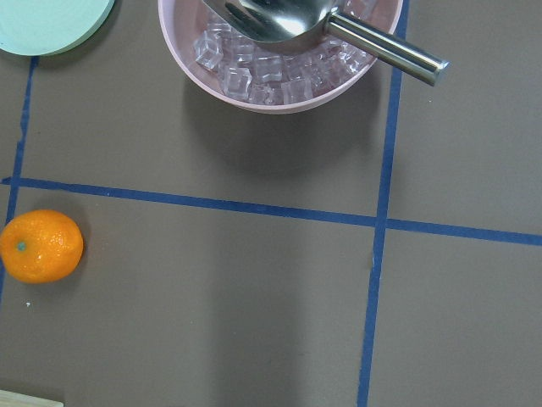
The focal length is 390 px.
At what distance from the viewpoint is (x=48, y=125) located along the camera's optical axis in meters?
0.440

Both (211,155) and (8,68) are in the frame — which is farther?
(8,68)

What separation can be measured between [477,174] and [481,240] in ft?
0.210

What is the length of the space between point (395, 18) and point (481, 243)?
0.730 feet

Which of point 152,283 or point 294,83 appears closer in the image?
point 294,83

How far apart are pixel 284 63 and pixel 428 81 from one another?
13.5 cm

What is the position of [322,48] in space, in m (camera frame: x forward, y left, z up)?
(0.352, -0.045, 0.138)

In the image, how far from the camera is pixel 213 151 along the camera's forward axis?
414mm

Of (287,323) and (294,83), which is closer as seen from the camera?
(294,83)

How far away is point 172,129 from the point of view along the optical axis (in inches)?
16.59

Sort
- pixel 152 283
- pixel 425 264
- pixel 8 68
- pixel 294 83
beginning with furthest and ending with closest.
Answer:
pixel 8 68 → pixel 152 283 → pixel 425 264 → pixel 294 83

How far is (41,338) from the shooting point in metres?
0.424

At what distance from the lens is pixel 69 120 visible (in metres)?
0.437

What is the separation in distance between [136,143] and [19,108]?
0.488 feet

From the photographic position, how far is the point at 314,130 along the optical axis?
0.402 metres

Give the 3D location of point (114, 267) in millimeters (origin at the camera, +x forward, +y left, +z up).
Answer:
(419, 168, -70)

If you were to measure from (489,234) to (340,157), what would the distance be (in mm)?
160

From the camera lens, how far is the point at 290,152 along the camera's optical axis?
0.404 m

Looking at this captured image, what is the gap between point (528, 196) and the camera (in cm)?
37.3

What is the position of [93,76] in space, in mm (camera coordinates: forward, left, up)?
(437, 199, 140)

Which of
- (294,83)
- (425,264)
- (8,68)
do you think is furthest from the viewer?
(8,68)

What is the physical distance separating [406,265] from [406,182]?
8.2 centimetres

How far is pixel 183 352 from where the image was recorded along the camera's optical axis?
0.404 meters
